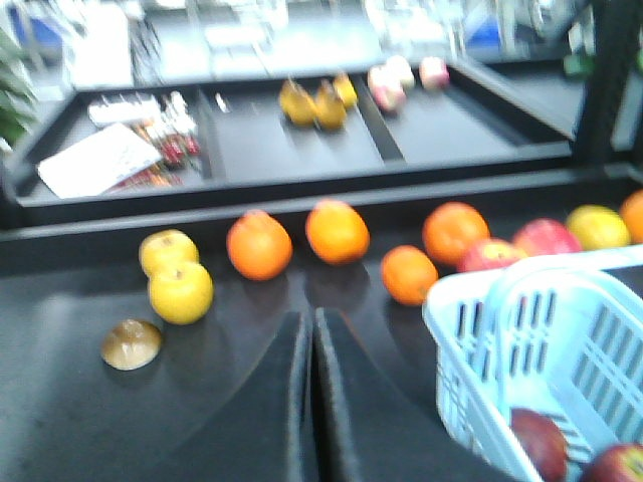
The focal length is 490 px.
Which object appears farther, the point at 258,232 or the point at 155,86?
the point at 155,86

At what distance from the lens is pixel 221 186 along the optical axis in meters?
0.861

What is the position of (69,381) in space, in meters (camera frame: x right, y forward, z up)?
(-0.277, 0.582, -0.187)

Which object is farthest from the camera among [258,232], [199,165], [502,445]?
[199,165]

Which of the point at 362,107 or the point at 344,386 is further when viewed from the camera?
the point at 362,107

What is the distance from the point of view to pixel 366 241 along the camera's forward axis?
2.477 feet

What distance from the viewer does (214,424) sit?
2.80 inches

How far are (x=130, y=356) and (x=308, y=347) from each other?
0.557m

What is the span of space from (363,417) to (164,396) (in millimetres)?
545

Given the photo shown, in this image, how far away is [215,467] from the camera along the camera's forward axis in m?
0.061

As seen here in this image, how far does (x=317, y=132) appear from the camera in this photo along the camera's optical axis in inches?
48.77

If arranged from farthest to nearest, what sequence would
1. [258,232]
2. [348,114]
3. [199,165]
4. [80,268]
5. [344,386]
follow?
[348,114] > [199,165] > [80,268] > [258,232] > [344,386]

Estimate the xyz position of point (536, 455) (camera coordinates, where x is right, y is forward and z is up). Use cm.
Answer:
(18.9, 41.9, -19.7)

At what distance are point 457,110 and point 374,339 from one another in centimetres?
89.1

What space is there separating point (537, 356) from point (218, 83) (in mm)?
1144

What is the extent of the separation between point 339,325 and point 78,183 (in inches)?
39.36

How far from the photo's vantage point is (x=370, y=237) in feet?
2.746

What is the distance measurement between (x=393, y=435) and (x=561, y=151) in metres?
1.004

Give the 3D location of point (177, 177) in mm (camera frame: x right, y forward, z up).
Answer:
(-278, 1048, 89)

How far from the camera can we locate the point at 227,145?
1183mm

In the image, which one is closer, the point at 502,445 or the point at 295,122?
the point at 502,445

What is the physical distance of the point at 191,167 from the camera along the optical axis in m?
1.087

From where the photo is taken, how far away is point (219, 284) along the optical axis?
73.6 cm
